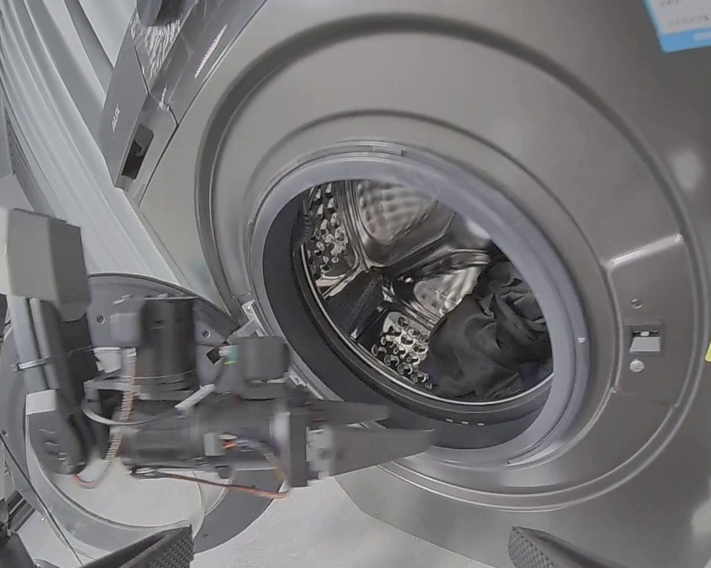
the surface at column 648, row 344 z-depth:
15.7 cm
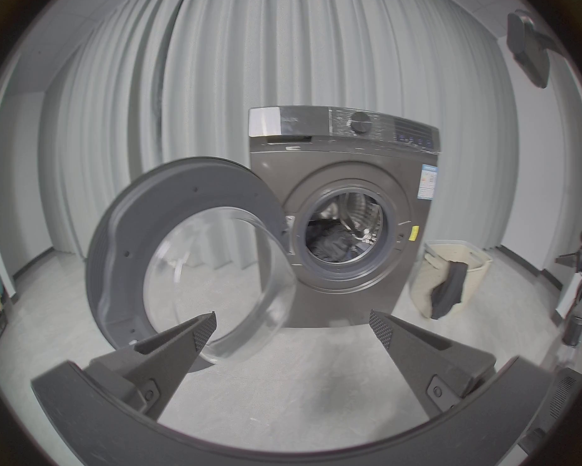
the surface at column 385, row 99 z-depth:
76.3 cm
